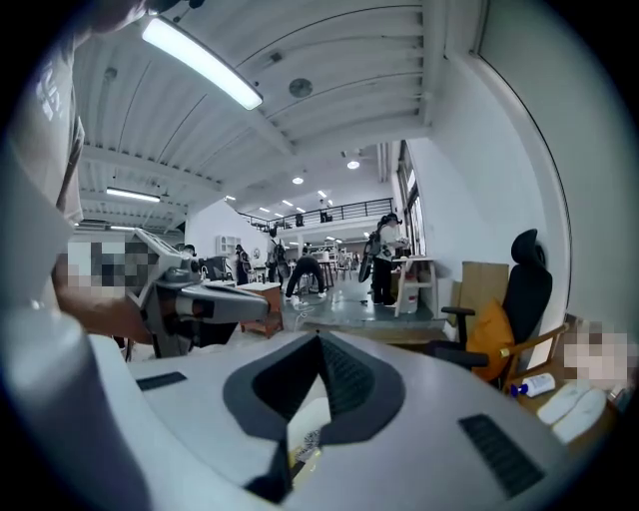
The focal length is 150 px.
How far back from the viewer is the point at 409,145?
7.728ft

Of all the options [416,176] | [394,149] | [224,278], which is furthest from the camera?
[394,149]

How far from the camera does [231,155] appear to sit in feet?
6.465

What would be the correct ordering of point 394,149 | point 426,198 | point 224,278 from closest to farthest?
point 426,198, point 224,278, point 394,149

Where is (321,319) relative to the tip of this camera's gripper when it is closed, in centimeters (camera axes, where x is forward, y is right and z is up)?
(192.6, 0.9, -83.4)

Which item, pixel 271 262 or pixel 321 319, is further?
pixel 271 262

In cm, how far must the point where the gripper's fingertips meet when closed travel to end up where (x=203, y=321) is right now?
11.1

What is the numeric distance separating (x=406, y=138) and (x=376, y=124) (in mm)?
448

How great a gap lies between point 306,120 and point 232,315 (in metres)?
2.342

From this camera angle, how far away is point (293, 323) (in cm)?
222.8

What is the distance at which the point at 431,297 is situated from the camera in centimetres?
174.8

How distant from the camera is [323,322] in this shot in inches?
79.26

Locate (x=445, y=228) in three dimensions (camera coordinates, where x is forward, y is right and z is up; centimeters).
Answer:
(160.3, 160.5, 38.0)

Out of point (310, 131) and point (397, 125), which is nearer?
point (397, 125)

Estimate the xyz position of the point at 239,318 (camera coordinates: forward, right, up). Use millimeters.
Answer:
(133, -83, -62)

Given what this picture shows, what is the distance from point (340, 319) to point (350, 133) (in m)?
2.576

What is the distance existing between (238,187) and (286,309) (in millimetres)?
2491

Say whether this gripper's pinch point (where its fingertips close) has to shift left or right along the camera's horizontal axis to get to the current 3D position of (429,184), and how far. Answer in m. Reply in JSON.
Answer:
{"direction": "right", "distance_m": 1.685}

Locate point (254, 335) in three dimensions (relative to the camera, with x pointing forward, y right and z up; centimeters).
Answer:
(205.7, -104.9, -121.9)

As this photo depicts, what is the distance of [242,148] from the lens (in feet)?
6.122

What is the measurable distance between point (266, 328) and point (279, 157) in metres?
2.699

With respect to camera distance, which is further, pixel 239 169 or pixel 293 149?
pixel 239 169

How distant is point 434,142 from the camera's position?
4.425ft

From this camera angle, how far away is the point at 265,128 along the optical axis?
56.89 inches

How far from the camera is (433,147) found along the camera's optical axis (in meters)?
1.425

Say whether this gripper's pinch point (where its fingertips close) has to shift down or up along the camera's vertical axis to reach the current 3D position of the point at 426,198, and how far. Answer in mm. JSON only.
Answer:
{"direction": "up", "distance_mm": 1073}

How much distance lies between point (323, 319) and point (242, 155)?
2906mm
